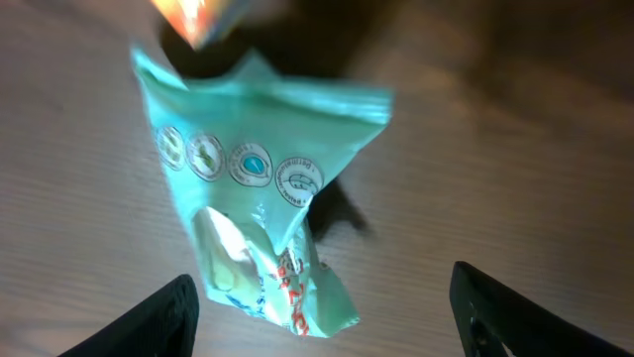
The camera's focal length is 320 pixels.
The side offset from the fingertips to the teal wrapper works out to 0.02 m left.
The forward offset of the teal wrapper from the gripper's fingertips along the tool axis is 0.02 m.
